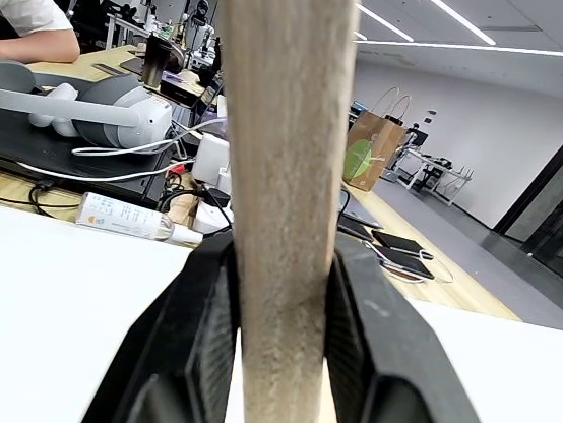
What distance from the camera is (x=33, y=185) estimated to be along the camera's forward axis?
1.266 feet

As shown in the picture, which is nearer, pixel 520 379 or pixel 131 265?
pixel 131 265

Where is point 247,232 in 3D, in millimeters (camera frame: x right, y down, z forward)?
(-8, 5, 69)

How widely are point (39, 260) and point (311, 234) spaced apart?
0.319 meters

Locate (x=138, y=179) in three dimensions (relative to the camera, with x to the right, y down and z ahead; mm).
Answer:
(-213, -47, 464)

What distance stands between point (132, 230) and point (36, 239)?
0.090m

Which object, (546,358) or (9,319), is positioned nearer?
(9,319)

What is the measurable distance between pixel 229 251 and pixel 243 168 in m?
0.024

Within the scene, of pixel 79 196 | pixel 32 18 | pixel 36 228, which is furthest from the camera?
pixel 32 18

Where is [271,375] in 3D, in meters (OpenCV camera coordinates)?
(-0.003, 0.044, 0.081)

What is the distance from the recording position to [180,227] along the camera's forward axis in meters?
0.403

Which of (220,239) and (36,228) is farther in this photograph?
(36,228)

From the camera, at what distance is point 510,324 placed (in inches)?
24.79

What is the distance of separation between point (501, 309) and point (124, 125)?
33.69 inches

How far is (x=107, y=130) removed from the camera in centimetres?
46.9

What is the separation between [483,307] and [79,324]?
754 mm

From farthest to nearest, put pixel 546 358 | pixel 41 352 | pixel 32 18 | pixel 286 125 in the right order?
pixel 32 18 > pixel 546 358 > pixel 41 352 > pixel 286 125

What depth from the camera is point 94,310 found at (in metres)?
0.263

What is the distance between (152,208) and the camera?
0.442 m

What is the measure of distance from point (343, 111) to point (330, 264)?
34mm

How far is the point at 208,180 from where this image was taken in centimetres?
53.4

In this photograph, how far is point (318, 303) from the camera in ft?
0.240

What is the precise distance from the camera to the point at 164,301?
6.3 centimetres
